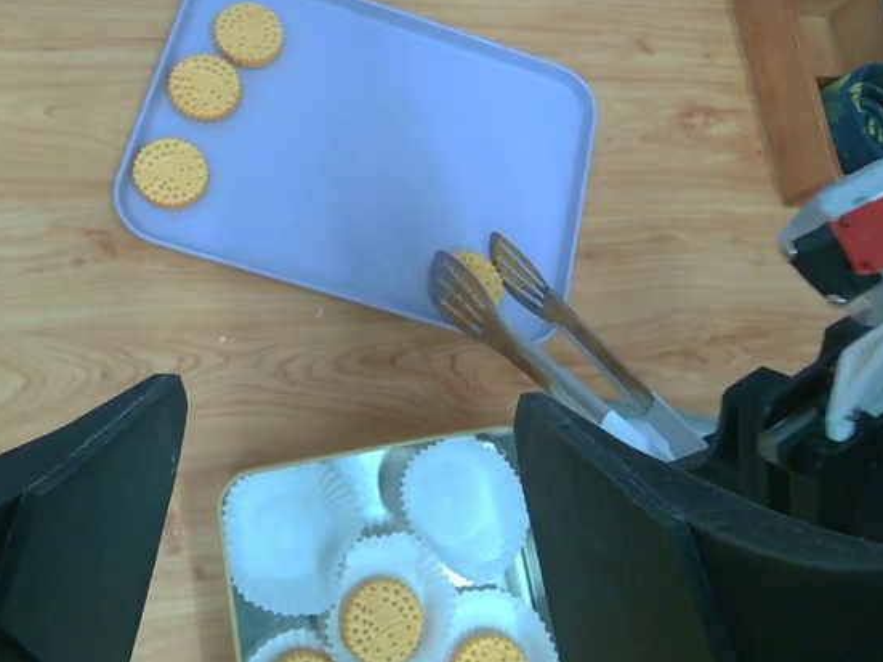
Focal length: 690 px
[request] From this photo, how wide is the cookie @ 204,79?
[reply] The real-world width of the cookie @ 204,79 is close to 4.8 cm.
[request] Estimate the true distance between the purple tray @ 401,145 and the cookie @ 204,79.
[reply] The distance of the purple tray @ 401,145 from the cookie @ 204,79 is about 14.2 cm.
[request] Need depth of the cookie @ 204,79 from the camera.
[reply] Looking through the camera, the cookie @ 204,79 is about 46.6 cm away.
[request] How long is the purple tray at its longest point?
[reply] The true length of the purple tray, not its pixel size, is 31.4 cm.
